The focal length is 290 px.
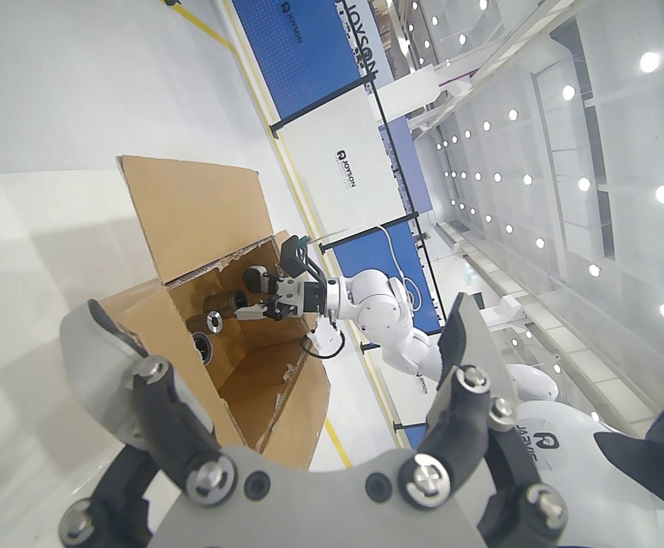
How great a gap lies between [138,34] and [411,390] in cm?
431.4

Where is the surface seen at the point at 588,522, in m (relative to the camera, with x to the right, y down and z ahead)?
(0.323, 0.310, 0.316)

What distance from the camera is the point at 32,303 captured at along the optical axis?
276 mm

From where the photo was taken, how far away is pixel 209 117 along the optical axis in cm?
189.6

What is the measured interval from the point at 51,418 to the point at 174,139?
1.630m

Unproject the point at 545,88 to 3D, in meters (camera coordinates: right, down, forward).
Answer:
(3.820, -3.319, 5.063)

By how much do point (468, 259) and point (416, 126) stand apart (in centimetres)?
367.9

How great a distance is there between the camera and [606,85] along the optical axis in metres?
3.999

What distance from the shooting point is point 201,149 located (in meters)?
1.713

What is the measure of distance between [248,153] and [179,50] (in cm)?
77.9

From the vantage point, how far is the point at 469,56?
5.625m

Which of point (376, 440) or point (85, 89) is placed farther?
point (376, 440)

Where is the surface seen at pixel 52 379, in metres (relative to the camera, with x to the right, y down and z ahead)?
(-0.300, 0.112, 0.272)

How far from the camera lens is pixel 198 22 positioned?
2.124 metres

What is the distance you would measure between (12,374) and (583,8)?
6669mm

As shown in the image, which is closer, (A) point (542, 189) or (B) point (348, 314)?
(B) point (348, 314)

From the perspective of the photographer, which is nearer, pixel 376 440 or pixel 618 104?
pixel 376 440

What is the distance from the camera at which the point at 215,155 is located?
1.839 m

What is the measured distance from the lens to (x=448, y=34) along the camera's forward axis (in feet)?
20.659

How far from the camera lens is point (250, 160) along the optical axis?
228.8cm

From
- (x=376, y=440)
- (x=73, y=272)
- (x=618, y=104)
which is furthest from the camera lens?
(x=618, y=104)

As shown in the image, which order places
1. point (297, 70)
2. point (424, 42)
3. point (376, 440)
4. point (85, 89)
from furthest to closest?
point (424, 42) → point (376, 440) → point (297, 70) → point (85, 89)

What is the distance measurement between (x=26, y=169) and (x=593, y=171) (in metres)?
6.725
